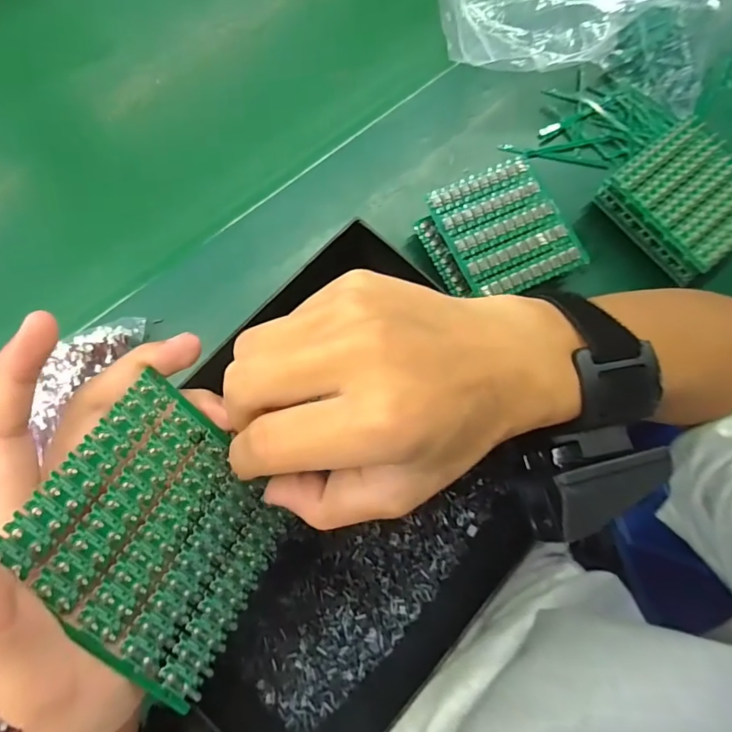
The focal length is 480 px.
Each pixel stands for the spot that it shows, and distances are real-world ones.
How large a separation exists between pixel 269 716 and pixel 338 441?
0.22m

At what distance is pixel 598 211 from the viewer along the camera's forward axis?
1.261 ft

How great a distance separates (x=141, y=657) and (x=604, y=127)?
466 mm

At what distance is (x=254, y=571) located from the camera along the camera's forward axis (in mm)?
193

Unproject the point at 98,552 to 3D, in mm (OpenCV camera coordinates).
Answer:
(-90, 62, 154)

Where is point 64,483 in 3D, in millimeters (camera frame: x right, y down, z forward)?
(-101, 39, 149)

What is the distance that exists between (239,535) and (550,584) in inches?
15.58

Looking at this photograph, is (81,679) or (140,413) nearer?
(81,679)

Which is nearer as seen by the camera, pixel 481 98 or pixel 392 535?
pixel 392 535

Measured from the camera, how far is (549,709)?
1.039 feet

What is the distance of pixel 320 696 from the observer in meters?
0.28

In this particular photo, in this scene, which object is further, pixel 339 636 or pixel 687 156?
pixel 687 156

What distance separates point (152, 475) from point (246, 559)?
0.170ft

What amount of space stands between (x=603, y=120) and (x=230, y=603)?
43.8cm

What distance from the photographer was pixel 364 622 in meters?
0.28

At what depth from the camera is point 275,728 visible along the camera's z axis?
0.27 metres

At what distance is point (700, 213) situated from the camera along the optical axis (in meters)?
0.36

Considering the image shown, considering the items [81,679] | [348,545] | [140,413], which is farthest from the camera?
[348,545]

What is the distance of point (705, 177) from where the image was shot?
0.36 m

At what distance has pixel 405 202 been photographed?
14.61 inches

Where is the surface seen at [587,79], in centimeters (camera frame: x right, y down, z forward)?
(18.0, -24.1, 41.3)

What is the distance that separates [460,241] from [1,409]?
28.0 cm

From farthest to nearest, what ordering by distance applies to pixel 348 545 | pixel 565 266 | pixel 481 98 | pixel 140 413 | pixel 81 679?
pixel 481 98
pixel 565 266
pixel 348 545
pixel 140 413
pixel 81 679
